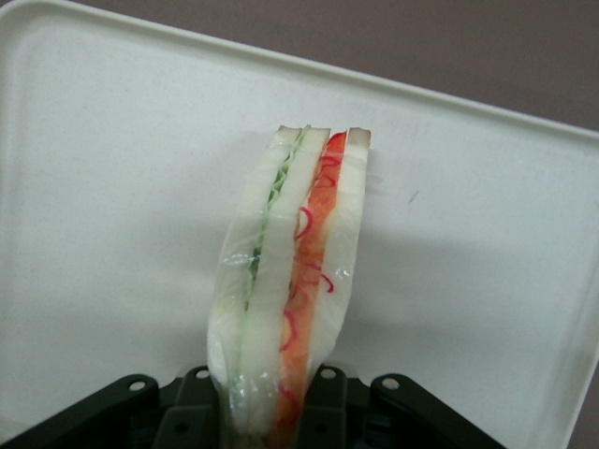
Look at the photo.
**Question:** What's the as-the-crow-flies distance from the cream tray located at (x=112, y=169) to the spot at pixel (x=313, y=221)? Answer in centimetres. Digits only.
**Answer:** 14.2

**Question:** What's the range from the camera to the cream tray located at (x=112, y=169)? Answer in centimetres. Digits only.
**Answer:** 20.4

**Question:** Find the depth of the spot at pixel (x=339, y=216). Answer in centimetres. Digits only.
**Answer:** 12.1

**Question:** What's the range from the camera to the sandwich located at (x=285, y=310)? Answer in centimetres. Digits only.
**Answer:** 10.9

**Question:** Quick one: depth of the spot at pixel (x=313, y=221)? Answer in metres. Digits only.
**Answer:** 0.120

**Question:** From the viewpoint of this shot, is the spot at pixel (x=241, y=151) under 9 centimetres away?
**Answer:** no

